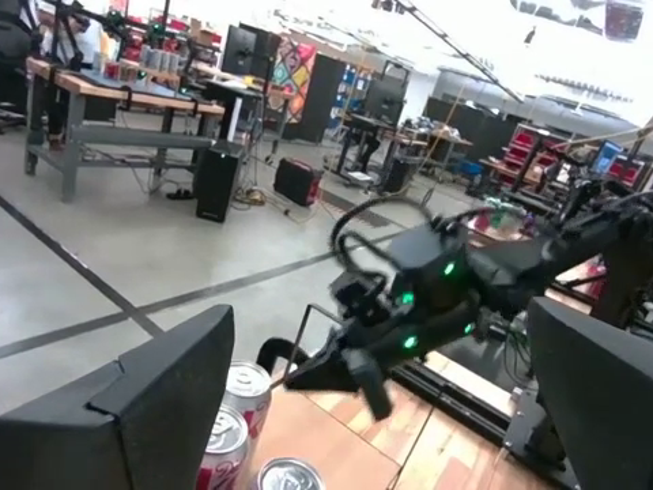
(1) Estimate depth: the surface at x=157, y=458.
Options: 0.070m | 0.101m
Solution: 0.070m
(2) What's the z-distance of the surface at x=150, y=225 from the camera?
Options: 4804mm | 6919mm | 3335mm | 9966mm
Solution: 3335mm
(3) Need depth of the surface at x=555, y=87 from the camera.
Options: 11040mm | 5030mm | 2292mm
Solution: 5030mm
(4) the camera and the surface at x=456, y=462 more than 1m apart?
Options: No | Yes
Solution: No
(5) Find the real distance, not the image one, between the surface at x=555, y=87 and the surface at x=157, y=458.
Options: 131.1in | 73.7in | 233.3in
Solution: 233.3in
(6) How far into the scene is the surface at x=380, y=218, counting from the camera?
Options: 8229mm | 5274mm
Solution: 5274mm
